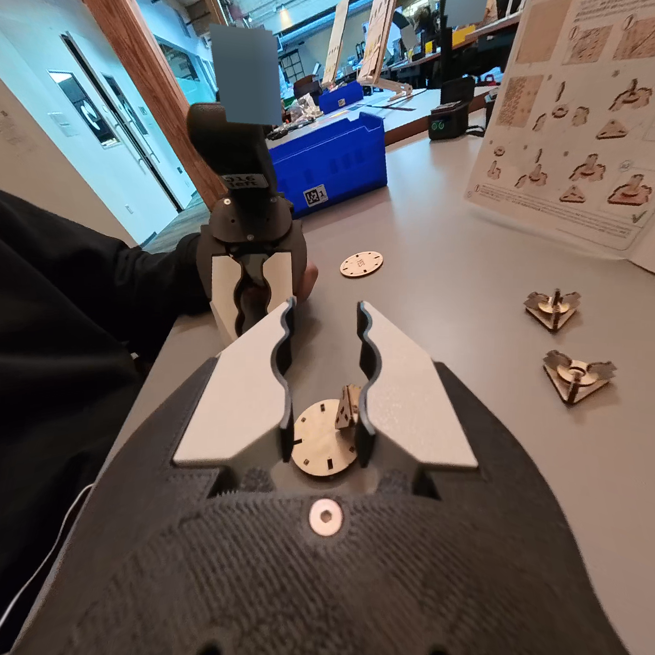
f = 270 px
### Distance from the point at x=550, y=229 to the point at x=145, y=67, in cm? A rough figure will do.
205 cm

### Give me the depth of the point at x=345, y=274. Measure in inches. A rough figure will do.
13 in

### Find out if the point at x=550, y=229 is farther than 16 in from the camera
no

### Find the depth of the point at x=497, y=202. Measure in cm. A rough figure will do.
30 cm

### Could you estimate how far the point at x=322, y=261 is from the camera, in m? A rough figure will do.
0.38 m

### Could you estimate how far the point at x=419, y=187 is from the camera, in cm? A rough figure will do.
45 cm

